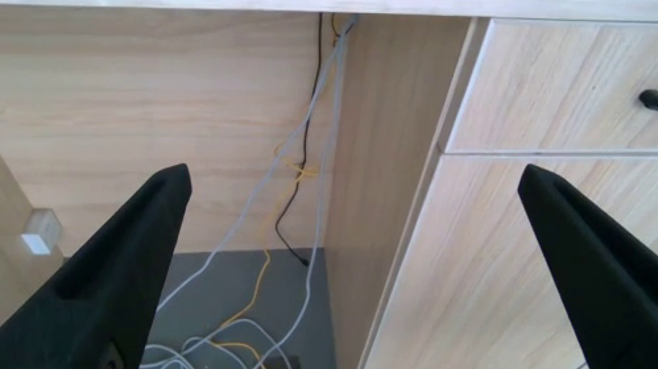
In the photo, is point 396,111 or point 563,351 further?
point 563,351

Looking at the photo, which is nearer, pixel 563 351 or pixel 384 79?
pixel 384 79

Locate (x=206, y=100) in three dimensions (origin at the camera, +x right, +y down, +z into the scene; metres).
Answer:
(-0.248, -0.167, 0.881)

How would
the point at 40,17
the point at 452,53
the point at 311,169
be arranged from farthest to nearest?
the point at 311,169
the point at 40,17
the point at 452,53

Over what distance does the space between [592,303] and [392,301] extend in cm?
51.0

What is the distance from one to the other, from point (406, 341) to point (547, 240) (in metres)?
0.608

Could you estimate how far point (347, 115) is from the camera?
82.8cm

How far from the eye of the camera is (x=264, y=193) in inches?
42.62

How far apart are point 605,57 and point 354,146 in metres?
0.465

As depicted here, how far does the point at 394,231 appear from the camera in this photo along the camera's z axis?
0.550m

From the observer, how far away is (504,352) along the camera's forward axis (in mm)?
747

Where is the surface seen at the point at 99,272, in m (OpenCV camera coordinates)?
(-0.048, 0.018, 0.089)

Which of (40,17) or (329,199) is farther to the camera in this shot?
(329,199)

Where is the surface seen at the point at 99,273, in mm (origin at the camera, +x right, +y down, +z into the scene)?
(-47, 18, 88)

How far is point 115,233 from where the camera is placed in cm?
9.8

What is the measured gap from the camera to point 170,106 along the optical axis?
0.882 meters

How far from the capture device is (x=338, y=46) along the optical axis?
779 mm

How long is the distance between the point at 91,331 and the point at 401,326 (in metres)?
0.611

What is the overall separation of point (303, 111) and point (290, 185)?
8.74 inches

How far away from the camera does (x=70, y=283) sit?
0.275 feet

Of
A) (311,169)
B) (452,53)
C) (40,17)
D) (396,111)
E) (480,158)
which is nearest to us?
(452,53)

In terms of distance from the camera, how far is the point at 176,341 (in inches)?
41.48

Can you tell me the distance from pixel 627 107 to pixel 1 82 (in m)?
0.987
